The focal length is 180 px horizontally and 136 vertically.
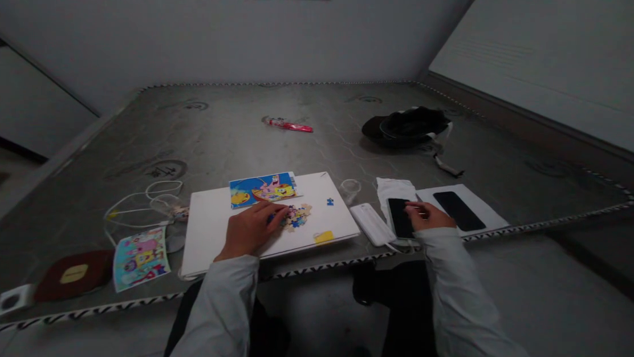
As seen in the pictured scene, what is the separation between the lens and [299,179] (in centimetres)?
46.5

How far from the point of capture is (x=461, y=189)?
646mm

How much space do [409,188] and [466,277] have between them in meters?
0.392

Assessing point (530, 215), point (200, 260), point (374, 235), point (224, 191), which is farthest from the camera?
point (530, 215)

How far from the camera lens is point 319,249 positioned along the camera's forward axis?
0.467m

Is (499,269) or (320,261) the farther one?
(499,269)

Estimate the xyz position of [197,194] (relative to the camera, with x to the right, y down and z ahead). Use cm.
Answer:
(-28.4, 5.1, 41.7)

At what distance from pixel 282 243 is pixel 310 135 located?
0.641 metres

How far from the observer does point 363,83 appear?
4.298 feet

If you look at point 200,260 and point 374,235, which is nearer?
point 200,260

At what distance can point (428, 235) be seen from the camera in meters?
0.315

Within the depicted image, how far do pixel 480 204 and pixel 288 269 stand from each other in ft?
2.157

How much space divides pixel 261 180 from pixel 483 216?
693 mm

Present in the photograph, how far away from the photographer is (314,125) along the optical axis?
0.883m

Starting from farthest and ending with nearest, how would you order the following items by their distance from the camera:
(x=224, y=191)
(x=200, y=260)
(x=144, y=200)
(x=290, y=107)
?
(x=290, y=107), (x=144, y=200), (x=224, y=191), (x=200, y=260)

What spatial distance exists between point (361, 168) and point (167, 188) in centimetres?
66.9

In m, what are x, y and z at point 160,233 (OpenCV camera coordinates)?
(-0.418, 0.194, 0.468)

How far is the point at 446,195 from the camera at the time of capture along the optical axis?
62.2 cm

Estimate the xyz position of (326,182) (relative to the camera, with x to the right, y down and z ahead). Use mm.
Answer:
(25, 13, 465)

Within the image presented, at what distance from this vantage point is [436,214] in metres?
0.344

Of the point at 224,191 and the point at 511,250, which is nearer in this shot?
the point at 224,191

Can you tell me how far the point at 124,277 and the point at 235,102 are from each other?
1082mm

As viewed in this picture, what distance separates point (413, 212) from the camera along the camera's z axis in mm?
372
